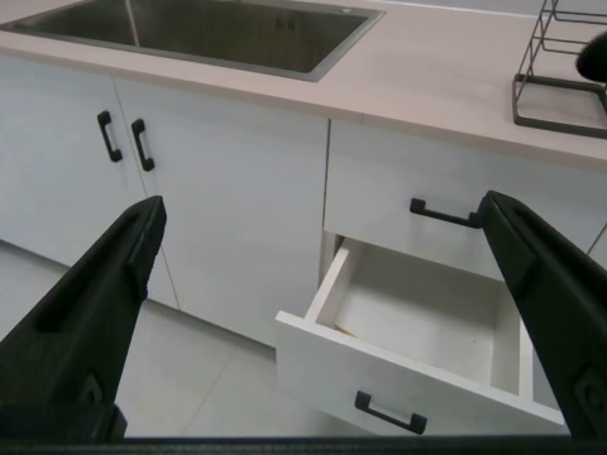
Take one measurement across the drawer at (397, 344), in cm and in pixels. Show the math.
Actual size: about 35.1 cm
Endpoints: (281, 312), (531, 383)
Size in the image = sqrt((531 - 281)^2 + (383 - 312)^2) = 260 px
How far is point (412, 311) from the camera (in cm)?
79.2
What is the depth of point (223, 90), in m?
0.587
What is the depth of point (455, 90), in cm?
58.8
